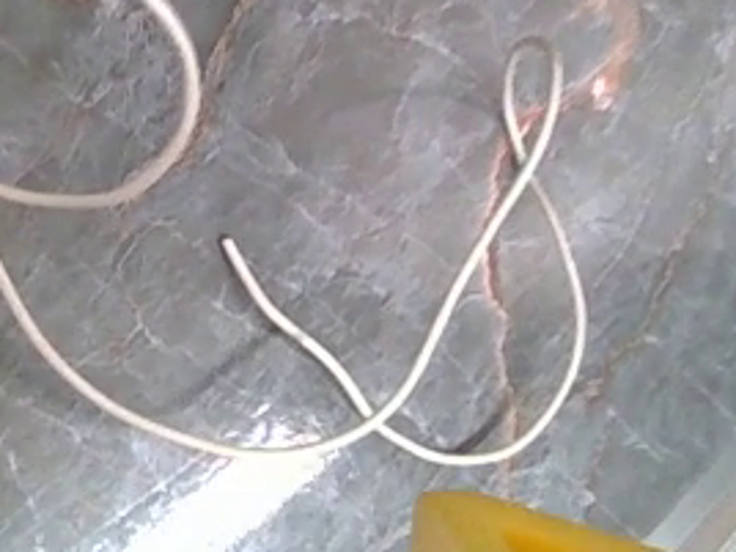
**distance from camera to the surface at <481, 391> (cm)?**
20

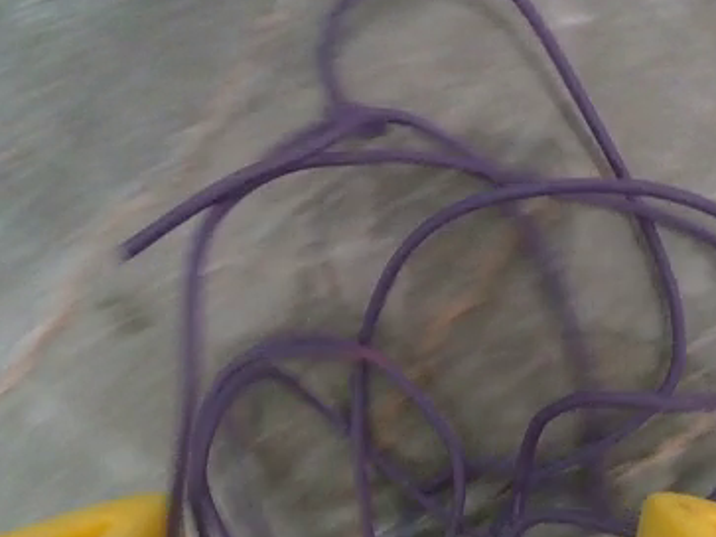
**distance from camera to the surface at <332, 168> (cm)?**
12

